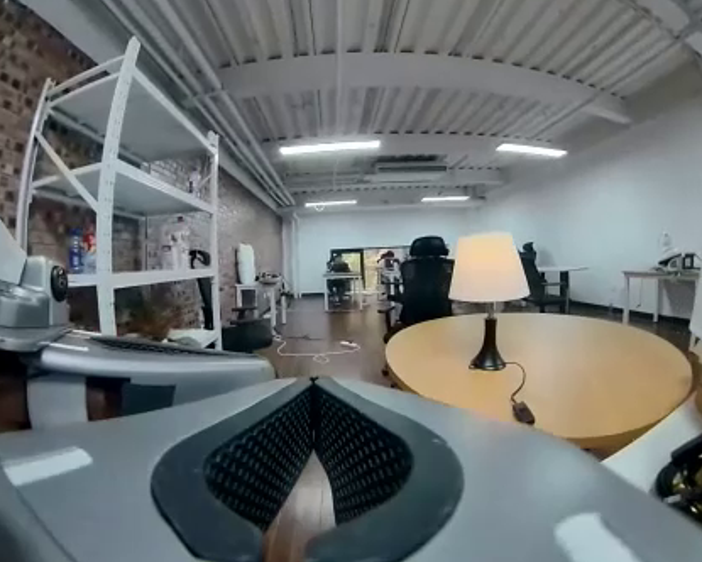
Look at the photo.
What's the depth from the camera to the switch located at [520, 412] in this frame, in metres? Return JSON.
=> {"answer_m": 0.442}
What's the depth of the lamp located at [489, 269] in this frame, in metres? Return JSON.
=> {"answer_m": 0.613}
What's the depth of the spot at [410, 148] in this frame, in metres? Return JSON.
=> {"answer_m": 3.738}
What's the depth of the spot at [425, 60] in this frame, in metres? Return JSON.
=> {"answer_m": 1.940}
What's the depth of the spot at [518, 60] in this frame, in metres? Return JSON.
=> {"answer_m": 1.895}
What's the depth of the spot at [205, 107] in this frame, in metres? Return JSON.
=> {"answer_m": 1.897}
